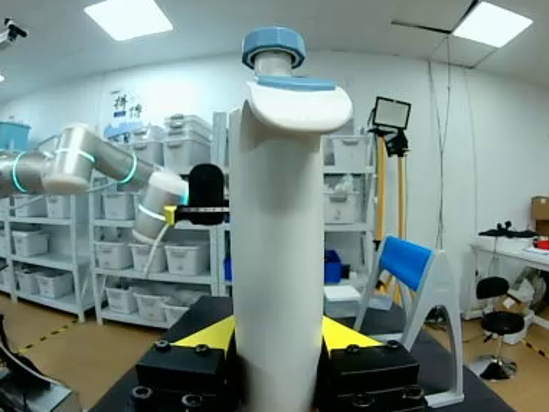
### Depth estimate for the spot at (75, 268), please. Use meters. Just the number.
2.300

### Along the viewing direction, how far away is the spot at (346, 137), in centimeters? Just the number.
217.7

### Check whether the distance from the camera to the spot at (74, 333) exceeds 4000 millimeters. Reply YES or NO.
NO

